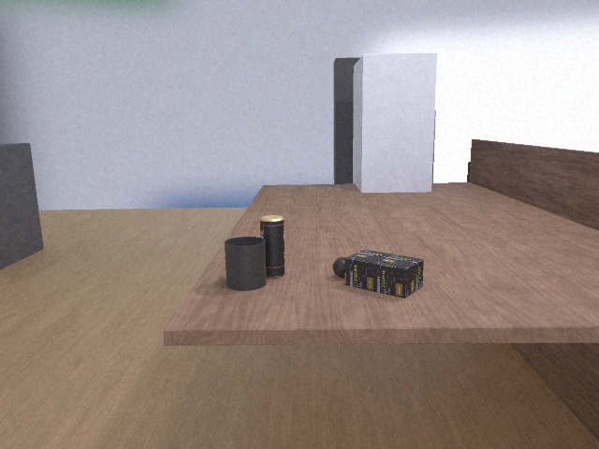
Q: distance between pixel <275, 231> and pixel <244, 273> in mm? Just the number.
120

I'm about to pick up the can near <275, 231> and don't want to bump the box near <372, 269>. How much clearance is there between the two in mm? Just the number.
145

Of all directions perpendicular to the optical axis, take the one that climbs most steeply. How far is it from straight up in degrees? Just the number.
12

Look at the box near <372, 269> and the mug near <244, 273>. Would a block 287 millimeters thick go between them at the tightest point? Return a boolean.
false

